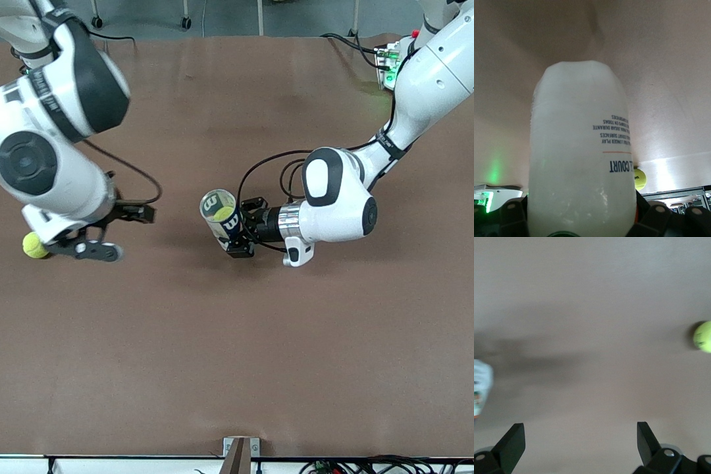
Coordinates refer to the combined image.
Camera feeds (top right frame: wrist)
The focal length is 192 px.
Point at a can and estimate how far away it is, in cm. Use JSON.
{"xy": [579, 148], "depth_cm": 10.5}
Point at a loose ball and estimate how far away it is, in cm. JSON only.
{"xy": [639, 179], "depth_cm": 59.4}
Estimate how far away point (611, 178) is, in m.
0.105
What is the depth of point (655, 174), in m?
0.723
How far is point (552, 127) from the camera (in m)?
0.110
